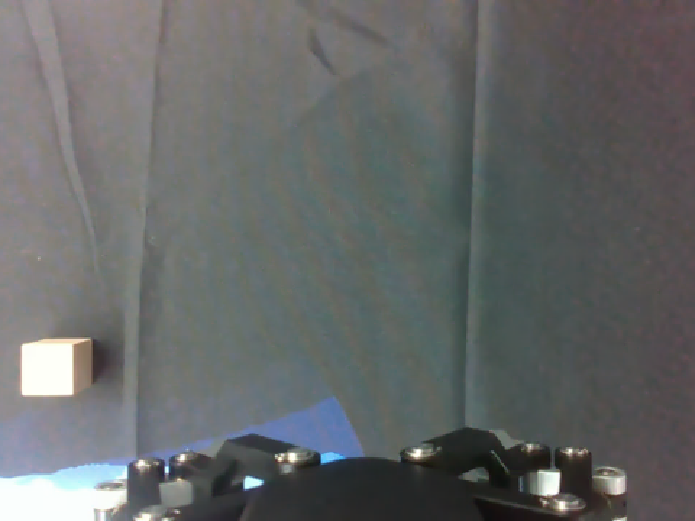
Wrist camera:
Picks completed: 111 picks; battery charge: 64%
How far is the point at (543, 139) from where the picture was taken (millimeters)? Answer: 409mm
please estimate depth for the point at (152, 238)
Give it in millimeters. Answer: 414mm
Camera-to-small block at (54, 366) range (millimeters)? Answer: 388mm
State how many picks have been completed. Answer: 111 picks
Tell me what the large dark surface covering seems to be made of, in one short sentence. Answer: It seems to be made of fabric.
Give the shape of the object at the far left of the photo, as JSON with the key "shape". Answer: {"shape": "cube"}
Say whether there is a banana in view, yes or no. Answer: No, there isn't.
